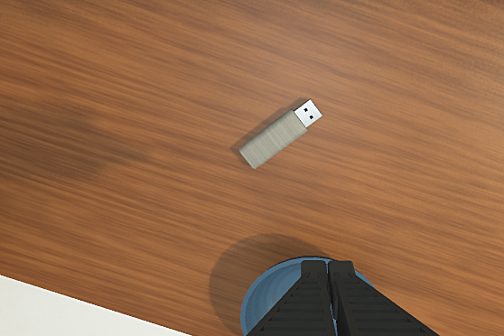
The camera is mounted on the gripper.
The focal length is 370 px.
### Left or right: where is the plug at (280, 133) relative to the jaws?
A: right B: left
B

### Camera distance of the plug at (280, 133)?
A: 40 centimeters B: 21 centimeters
B

